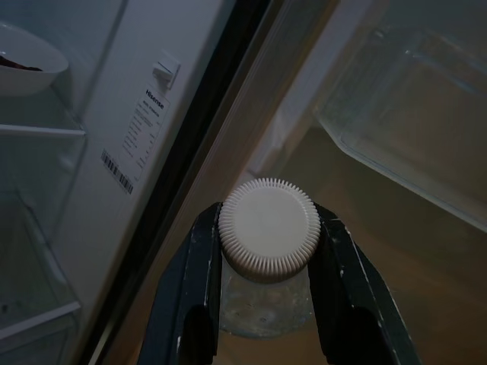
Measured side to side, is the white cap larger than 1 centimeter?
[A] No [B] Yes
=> B
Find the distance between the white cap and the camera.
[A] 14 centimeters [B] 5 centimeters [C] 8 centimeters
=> C
